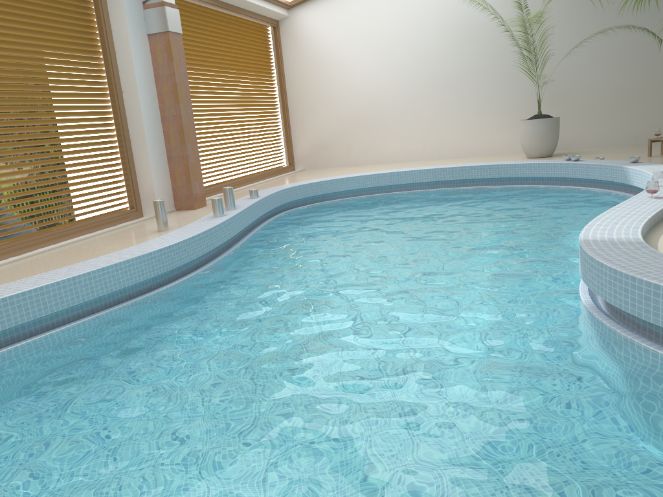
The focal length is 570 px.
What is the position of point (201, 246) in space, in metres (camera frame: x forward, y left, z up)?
(5.22, 1.18, 0.02)

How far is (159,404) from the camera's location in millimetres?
2665

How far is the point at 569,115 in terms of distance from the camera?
10353mm

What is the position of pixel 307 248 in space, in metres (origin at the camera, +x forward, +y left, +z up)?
(5.69, 0.23, 0.00)

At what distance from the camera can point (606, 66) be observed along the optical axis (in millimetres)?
9995

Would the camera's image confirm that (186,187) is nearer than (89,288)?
No

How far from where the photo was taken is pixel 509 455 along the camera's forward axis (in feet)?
6.61

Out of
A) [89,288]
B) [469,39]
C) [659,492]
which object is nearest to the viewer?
[659,492]

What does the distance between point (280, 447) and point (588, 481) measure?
42.7 inches

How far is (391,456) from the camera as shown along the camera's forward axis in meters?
2.08

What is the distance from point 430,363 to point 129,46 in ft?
18.6

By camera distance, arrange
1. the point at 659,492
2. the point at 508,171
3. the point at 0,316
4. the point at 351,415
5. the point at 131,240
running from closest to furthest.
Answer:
1. the point at 659,492
2. the point at 351,415
3. the point at 0,316
4. the point at 131,240
5. the point at 508,171

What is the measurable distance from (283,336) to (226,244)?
2.87 m

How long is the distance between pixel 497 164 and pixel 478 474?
23.7 feet

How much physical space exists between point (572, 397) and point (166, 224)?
4.59 m

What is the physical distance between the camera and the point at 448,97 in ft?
35.8

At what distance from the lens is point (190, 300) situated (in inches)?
169

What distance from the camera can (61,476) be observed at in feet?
7.09

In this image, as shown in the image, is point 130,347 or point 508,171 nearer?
point 130,347

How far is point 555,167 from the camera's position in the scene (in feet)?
26.3

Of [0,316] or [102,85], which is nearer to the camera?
[0,316]

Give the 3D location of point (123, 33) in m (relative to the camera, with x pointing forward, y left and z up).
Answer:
(6.71, 2.43, 2.52)

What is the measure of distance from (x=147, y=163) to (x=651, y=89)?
332 inches
